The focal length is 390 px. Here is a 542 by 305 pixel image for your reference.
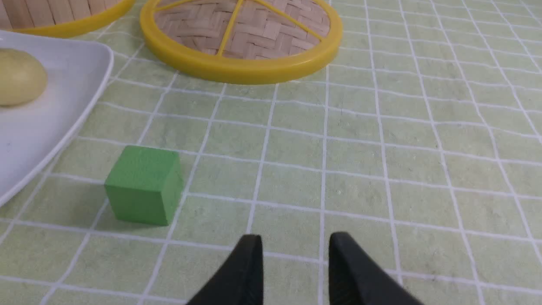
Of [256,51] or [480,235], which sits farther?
[256,51]

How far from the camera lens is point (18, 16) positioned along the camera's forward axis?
1.245 feet

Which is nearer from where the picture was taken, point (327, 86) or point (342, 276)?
point (342, 276)

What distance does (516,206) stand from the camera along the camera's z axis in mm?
285

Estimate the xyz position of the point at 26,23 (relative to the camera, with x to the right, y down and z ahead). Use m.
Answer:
(-0.235, -0.123, 0.386)

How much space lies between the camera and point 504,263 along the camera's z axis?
0.814 ft

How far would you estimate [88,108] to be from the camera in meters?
0.30

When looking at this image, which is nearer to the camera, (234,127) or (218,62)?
(234,127)

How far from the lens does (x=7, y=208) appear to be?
0.25 meters

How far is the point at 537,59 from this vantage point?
45.5 centimetres

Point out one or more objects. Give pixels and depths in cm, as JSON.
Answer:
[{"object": "woven steamer lid", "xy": [241, 35], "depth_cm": 39.2}, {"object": "green cube", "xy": [145, 185], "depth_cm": 23.1}, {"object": "white square plate", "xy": [45, 127], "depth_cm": 30.6}]

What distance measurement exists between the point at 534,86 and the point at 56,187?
454 millimetres

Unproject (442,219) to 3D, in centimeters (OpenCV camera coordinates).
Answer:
(11.9, 4.6, 27.2)

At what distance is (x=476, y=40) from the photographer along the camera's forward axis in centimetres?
48.1

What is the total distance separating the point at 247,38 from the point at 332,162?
0.16 meters

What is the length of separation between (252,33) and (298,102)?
0.301 ft

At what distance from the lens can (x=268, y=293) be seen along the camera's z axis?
22.3 cm

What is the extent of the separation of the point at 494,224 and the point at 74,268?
0.27m
